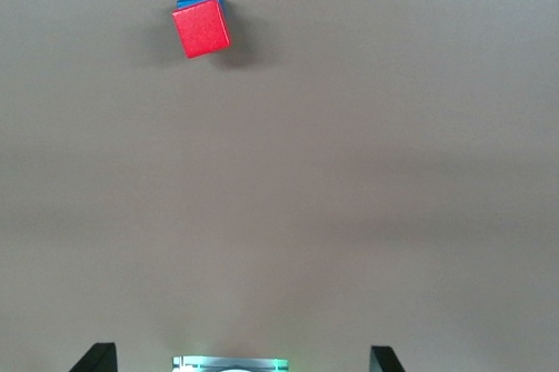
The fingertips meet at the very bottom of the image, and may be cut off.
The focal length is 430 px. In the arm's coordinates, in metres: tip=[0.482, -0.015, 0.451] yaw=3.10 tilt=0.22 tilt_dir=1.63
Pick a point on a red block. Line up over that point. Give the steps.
Red block: at (200, 23)
Going straight down, the gripper lands at: (256, 135)
Offset right in the image ≈ -0.055 m
Offset up in the image ≈ 0.138 m
Image right, in the arm's axes = (cos(yaw), sin(yaw)) = (cos(3.10), sin(3.10)) = (-0.999, 0.042)
Image up, in the arm's axes = (-sin(yaw), cos(yaw)) = (-0.042, -0.999)
Move = offset right × image right + offset up × image up = -0.055 × (-0.999, 0.042) + 0.138 × (-0.042, -0.999) = (0.049, -0.140) m
New position = tip + move = (0.482, -0.015) + (0.049, -0.140) = (0.531, -0.155) m
Distance to move = √(0.049² + (-0.140)²) = 0.148 m
Lined up before moving (within 0.02 m)? 0.148 ≥ 0.02, so no
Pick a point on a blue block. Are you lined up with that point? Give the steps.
Blue block: at (190, 1)
Going straight down, the gripper lands at: (256, 135)
Offset right in the image ≈ -0.071 m
Offset up in the image ≈ 0.165 m
Image right, in the arm's axes = (cos(yaw), sin(yaw)) = (cos(3.10), sin(3.10)) = (-0.999, 0.042)
Image up, in the arm's axes = (-sin(yaw), cos(yaw)) = (-0.042, -0.999)
Move = offset right × image right + offset up × image up = -0.071 × (-0.999, 0.042) + 0.165 × (-0.042, -0.999) = (0.064, -0.168) m
New position = tip + move = (0.482, -0.015) + (0.064, -0.168) = (0.546, -0.183) m
Distance to move = √(0.064² + (-0.168)²) = 0.180 m
Lined up (within 0.02 m)? 0.180 ≥ 0.02, so no
